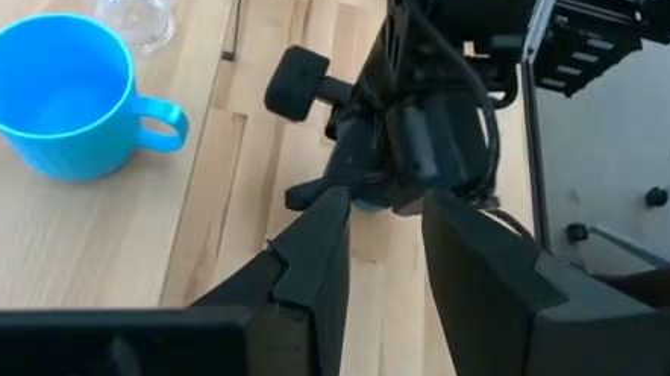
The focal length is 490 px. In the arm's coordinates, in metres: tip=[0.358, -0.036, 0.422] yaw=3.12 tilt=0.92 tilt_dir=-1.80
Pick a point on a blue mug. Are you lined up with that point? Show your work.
Blue mug: at (58, 97)
Going straight down, the gripper lands at: (257, 349)
Error right in the image ≈ -0.157 m
Error up in the image ≈ 0.154 m
Image right, in the arm's axes = (cos(yaw), sin(yaw)) = (cos(3.12), sin(3.12)) = (-1.000, 0.022)
Image up, in the arm's axes = (-sin(yaw), cos(yaw)) = (-0.022, -1.000)
Move = error right × image right + error up × image up = -0.157 × (-1.000, 0.022) + 0.154 × (-0.022, -1.000) = (0.154, -0.157) m
Goal = tip + move = (0.358, -0.036) + (0.154, -0.157) = (0.512, -0.193) m
Distance to move = √(0.154² + (-0.157)²) = 0.220 m
Lined up (within 0.02 m)? 0.220 ≥ 0.02, so no
